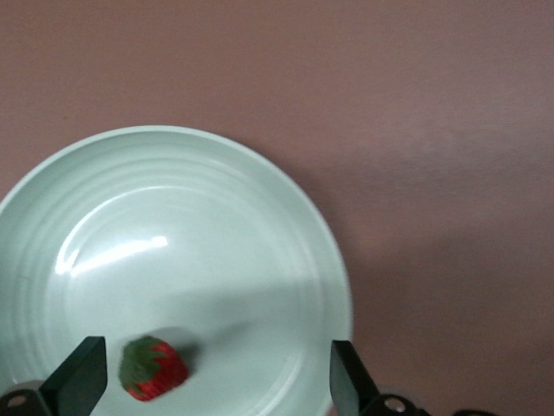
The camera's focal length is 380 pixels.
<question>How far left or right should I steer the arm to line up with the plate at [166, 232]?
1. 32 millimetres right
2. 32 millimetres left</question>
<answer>2</answer>
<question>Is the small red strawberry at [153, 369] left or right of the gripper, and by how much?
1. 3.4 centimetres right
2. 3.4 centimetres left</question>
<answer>2</answer>
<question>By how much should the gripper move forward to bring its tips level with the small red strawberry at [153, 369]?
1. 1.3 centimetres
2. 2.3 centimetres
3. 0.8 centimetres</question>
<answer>2</answer>
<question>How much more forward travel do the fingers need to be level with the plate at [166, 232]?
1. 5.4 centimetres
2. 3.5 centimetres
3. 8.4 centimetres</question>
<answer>1</answer>
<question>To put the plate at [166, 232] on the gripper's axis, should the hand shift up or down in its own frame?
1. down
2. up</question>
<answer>2</answer>
